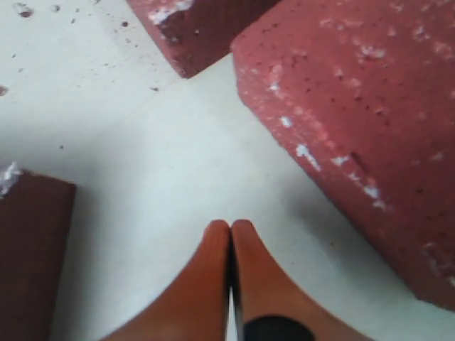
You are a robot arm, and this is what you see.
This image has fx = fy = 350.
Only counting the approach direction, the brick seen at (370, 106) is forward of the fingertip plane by 12 mm.
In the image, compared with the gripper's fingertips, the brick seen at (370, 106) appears higher.
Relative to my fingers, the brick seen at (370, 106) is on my right.
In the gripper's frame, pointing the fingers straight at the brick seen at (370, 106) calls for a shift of 45 mm right and 46 mm up.
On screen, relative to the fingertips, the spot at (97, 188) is higher.
